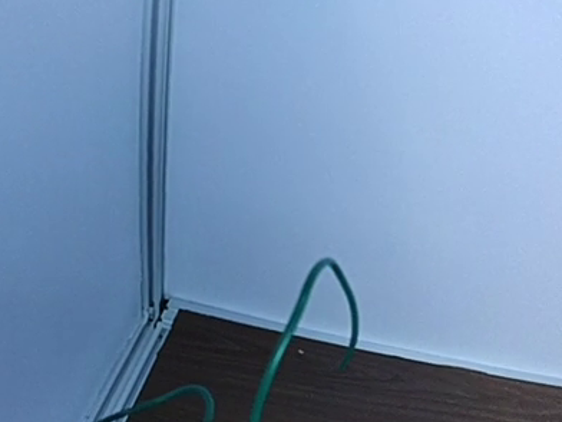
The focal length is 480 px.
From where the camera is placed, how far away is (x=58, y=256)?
1.418 feet

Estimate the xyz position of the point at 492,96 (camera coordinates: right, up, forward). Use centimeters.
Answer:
(26.3, 14.4, 55.4)

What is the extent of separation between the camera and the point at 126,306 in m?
0.663

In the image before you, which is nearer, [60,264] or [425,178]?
[60,264]

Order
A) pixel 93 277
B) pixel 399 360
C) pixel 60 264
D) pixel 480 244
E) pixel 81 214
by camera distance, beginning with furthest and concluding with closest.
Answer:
pixel 399 360, pixel 480 244, pixel 93 277, pixel 81 214, pixel 60 264

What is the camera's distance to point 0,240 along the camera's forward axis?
0.332 m

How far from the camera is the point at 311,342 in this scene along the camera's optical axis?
0.725m

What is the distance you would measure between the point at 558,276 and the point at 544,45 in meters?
0.341

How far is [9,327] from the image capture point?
1.170 feet

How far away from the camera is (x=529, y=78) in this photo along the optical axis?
533 millimetres

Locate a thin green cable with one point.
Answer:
(270, 375)

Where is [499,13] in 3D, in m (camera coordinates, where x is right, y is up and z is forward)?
(0.261, 0.235, 0.505)

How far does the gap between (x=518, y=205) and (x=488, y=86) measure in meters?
0.172

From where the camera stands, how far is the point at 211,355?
671 millimetres

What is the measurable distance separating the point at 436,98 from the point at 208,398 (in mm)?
477

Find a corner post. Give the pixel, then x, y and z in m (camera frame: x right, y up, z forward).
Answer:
(159,109), at (-0.156, 0.133, 0.608)

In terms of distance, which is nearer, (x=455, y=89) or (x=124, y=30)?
(x=124, y=30)

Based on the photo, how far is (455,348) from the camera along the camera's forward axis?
74.1 centimetres

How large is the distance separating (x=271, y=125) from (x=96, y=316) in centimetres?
32.7
